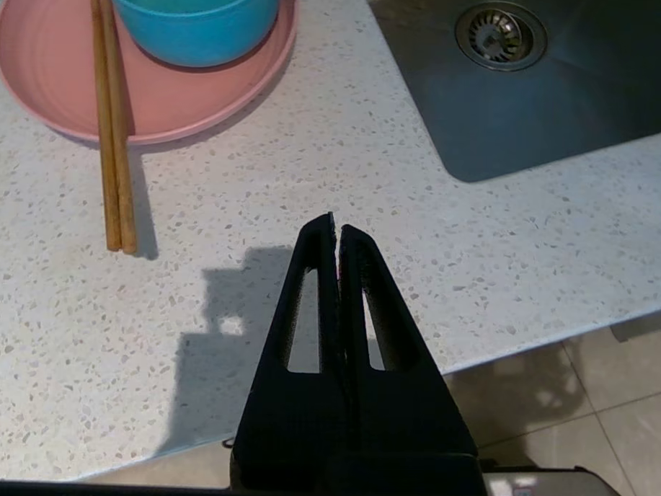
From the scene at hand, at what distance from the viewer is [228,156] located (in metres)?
0.295

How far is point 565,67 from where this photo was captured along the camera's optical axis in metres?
0.614

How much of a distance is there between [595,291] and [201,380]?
22.3 centimetres

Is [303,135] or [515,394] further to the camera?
[515,394]

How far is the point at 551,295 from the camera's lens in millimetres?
272

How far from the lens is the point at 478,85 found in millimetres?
600

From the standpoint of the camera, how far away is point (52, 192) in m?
0.281

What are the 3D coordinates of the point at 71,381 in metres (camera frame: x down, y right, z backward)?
(0.072, -0.140, -0.239)

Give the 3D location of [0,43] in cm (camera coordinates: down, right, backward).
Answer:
(-13.8, -22.2, -29.2)

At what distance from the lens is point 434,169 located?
29.9 centimetres

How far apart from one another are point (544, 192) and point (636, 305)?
0.080 meters

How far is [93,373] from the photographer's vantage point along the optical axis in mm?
241

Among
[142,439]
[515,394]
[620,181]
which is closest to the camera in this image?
[142,439]

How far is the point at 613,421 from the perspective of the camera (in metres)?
1.025

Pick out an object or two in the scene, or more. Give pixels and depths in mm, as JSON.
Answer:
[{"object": "plate", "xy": [169, 109], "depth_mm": 300}]

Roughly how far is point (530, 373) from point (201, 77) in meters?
0.991

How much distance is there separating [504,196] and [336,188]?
0.333ft

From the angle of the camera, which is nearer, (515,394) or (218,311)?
(218,311)
